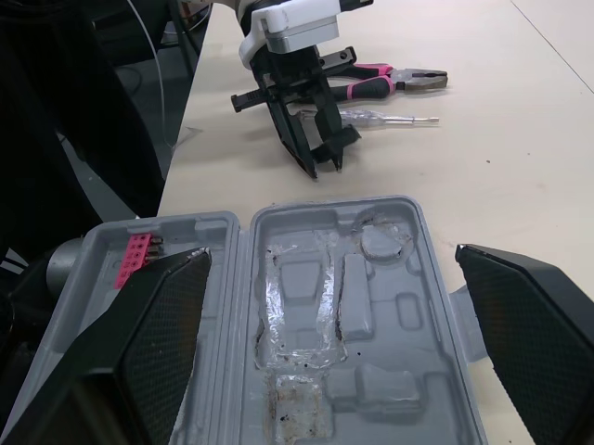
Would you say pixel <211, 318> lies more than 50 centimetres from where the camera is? No.
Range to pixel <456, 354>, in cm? 20.3 centimetres.
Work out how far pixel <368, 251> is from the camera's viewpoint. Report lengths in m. 0.256 metres.
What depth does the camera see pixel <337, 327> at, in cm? 22.7 centimetres.
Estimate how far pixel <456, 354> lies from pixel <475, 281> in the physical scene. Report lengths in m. 0.131 metres.
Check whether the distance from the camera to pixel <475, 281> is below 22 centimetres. Yes.
